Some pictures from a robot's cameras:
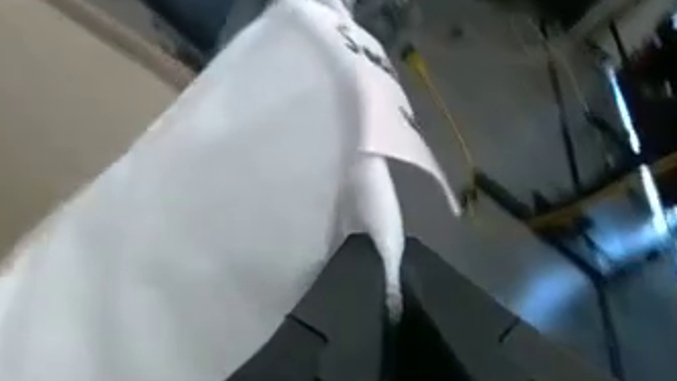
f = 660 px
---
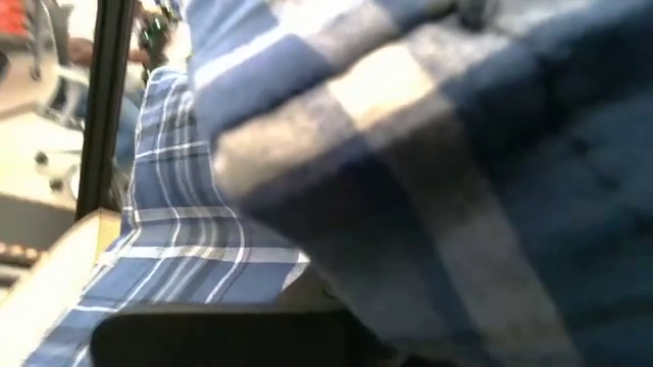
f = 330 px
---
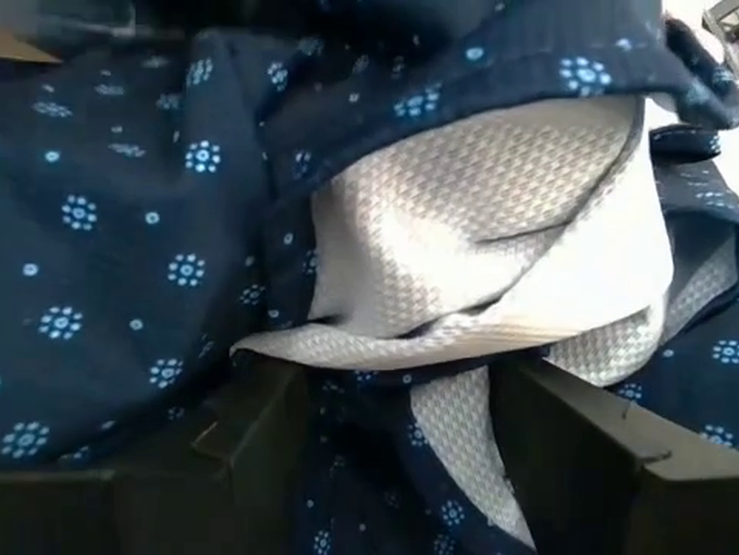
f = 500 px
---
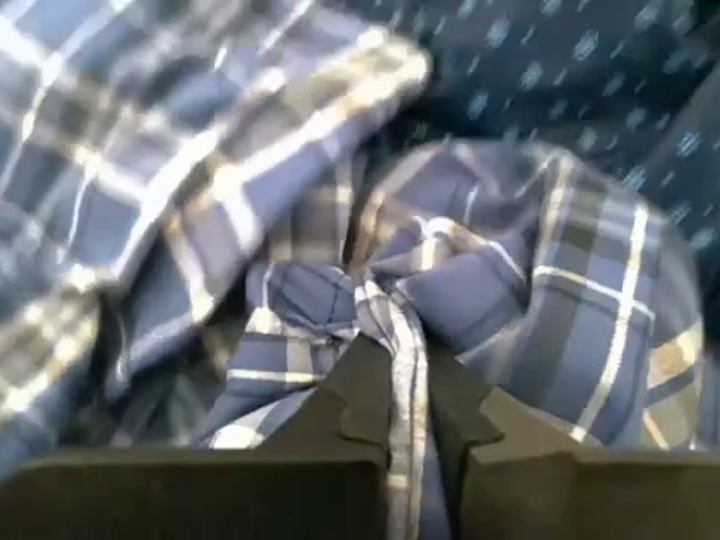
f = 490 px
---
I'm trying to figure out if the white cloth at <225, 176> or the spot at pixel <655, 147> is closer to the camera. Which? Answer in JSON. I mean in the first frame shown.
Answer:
{"answer": "white cloth at <225, 176>"}
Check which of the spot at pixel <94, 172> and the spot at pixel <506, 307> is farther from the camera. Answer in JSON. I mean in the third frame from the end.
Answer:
{"answer": "spot at pixel <94, 172>"}
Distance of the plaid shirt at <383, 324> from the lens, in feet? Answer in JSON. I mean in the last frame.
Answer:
{"answer_ft": 0.3}
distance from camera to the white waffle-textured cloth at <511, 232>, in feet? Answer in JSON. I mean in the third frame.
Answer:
{"answer_ft": 0.3}
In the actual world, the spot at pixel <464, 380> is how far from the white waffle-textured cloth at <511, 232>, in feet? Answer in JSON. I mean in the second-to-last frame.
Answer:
{"answer_ft": 0.1}
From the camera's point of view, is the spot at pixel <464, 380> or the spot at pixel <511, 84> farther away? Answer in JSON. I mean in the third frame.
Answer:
{"answer": "spot at pixel <464, 380>"}
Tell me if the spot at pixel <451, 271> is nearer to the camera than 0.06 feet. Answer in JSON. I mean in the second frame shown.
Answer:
{"answer": false}
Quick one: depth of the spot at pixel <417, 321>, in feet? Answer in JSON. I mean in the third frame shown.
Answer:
{"answer_ft": 0.3}
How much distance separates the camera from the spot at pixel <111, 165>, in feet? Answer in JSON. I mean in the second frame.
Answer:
{"answer_ft": 1.7}
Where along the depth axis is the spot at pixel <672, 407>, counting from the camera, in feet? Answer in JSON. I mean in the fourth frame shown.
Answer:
{"answer_ft": 0.3}
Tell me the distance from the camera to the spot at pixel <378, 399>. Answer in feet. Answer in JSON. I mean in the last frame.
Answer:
{"answer_ft": 0.2}
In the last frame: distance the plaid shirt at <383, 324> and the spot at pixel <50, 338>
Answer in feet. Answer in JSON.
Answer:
{"answer_ft": 0.3}
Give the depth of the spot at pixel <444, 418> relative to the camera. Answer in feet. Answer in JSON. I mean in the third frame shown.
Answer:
{"answer_ft": 0.3}
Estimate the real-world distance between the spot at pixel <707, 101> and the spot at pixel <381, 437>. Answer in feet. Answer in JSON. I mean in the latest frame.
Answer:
{"answer_ft": 0.4}
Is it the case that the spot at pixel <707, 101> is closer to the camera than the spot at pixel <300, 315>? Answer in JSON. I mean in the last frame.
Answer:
{"answer": false}
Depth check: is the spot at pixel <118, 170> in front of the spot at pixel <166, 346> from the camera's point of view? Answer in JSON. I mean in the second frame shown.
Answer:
{"answer": false}
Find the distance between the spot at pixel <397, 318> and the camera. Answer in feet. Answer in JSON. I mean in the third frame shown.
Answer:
{"answer_ft": 0.3}
